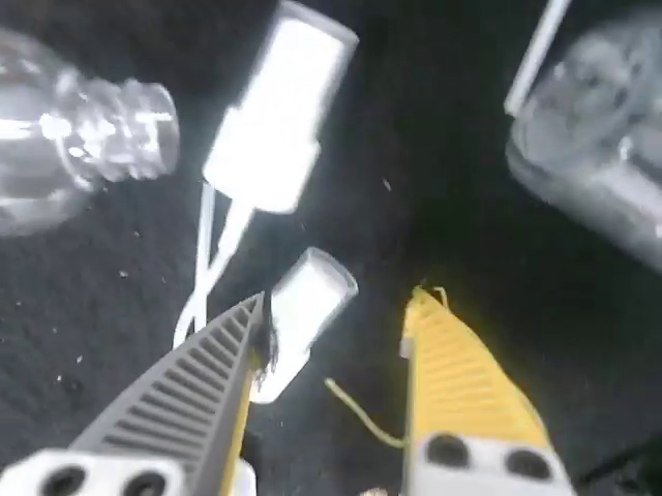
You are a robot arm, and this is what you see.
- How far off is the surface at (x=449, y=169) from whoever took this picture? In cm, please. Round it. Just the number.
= 13
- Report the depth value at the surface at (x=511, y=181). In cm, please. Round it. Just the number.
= 13
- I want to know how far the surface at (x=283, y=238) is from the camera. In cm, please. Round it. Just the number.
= 14
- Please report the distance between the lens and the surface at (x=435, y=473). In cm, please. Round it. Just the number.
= 7
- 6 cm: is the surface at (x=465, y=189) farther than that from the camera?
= Yes
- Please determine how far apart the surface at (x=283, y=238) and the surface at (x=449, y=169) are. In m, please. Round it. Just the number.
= 0.05
